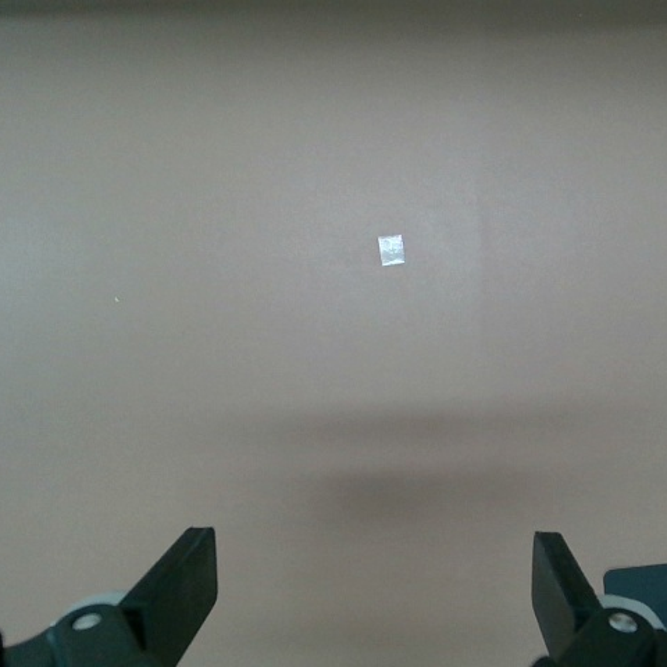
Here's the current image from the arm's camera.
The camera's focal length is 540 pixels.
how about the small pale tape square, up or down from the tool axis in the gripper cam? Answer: up
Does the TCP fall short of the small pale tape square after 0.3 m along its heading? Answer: yes
